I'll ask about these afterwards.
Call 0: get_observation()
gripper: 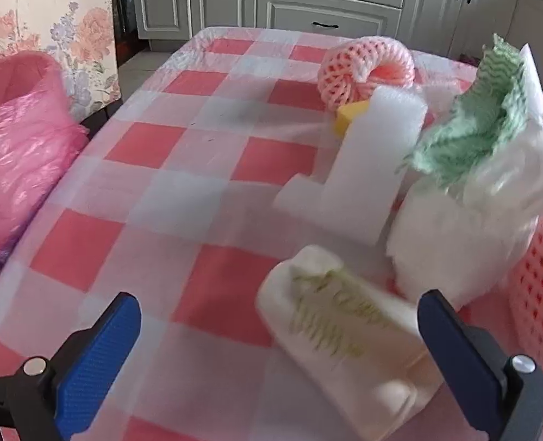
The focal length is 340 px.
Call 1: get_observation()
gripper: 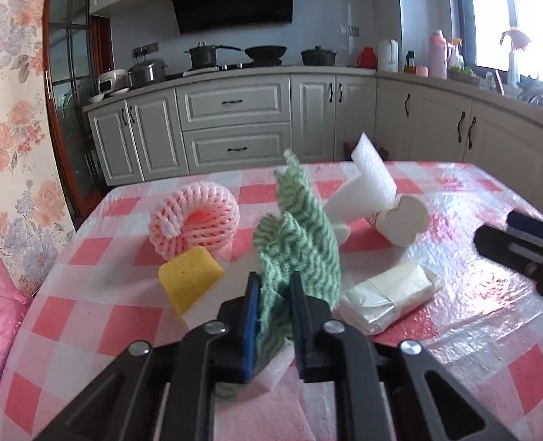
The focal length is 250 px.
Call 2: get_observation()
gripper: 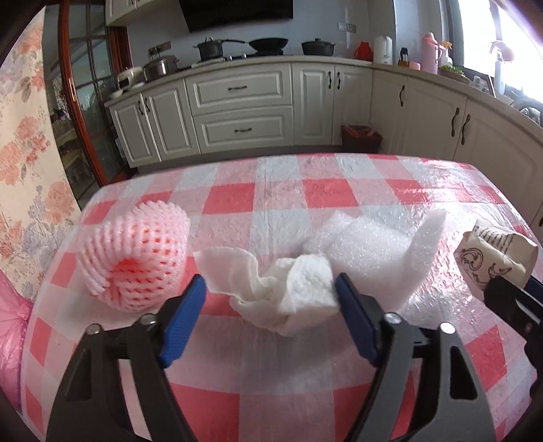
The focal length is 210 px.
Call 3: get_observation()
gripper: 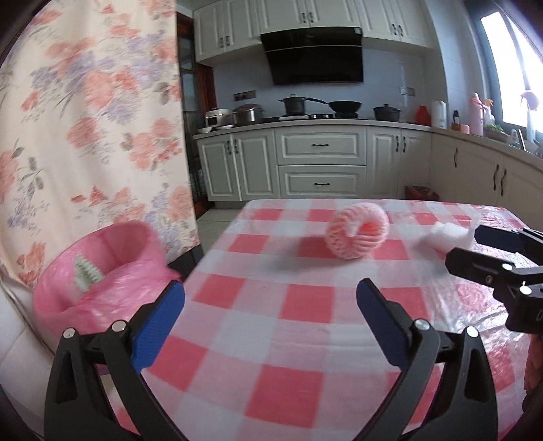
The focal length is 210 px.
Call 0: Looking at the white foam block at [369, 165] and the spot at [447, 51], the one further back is the spot at [447, 51].
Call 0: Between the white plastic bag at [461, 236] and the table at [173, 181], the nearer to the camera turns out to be the white plastic bag.
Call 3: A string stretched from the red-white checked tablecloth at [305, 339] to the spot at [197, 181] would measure 215.7 centimetres.
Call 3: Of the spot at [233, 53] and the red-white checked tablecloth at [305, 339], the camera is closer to the red-white checked tablecloth at [305, 339].
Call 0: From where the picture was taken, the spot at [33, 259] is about 18.9 centimetres away.
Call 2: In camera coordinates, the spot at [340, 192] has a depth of 23.0 centimetres.
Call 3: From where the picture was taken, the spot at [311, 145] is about 156.0 centimetres away.
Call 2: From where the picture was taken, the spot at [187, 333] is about 8.2 centimetres away.
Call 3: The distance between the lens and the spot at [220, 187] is 196.9 centimetres.
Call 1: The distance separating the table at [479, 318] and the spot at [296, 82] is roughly 155.6 centimetres.
